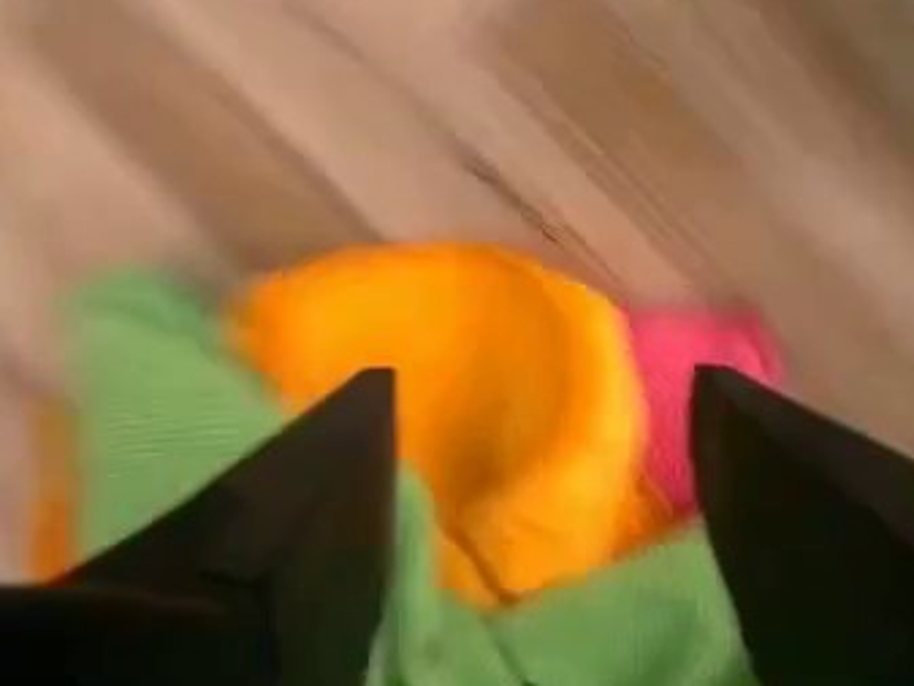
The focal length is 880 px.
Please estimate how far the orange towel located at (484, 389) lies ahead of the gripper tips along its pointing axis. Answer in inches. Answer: About 4 in
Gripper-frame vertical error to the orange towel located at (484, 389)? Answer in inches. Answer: 2 in down
